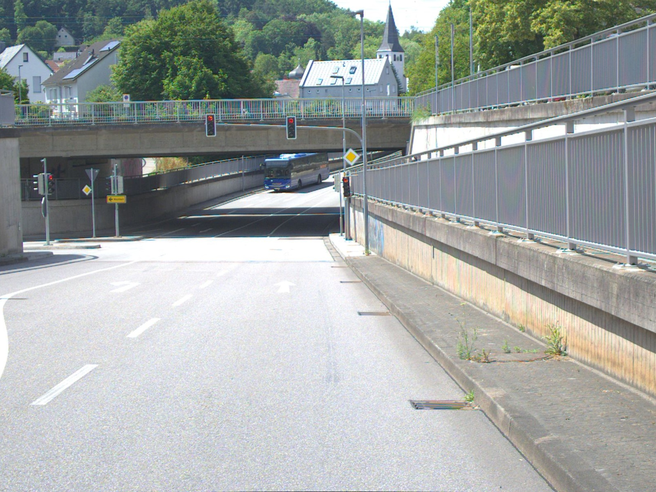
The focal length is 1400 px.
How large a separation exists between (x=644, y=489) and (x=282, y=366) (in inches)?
283

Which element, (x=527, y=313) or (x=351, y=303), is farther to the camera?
(x=351, y=303)

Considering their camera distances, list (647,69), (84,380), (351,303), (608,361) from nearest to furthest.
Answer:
(608,361)
(84,380)
(351,303)
(647,69)

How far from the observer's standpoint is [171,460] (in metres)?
8.72

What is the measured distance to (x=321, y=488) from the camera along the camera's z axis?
7817 mm

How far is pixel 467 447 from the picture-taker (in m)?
9.27

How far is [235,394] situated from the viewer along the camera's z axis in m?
11.9

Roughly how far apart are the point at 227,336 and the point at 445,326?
266cm

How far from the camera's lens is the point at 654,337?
33.5 feet

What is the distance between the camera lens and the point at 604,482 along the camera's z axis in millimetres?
7340

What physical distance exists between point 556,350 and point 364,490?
249 inches

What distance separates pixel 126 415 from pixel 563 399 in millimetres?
3272

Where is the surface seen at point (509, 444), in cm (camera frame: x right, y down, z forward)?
(120, 131, 934)

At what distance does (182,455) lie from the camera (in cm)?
886

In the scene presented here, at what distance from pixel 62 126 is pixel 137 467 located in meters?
71.9

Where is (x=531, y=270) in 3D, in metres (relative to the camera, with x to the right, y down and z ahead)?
(2.24, 0.27, 15.46)

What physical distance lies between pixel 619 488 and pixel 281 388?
551cm

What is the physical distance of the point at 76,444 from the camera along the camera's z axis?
9.39 metres

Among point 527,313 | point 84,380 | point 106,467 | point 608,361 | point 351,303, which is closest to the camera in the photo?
point 106,467

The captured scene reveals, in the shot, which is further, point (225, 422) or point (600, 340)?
point (600, 340)

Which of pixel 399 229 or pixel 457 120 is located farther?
pixel 457 120

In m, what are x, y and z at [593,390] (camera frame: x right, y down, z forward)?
(2.04, 1.10, 10.77)

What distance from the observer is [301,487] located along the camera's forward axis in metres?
7.90
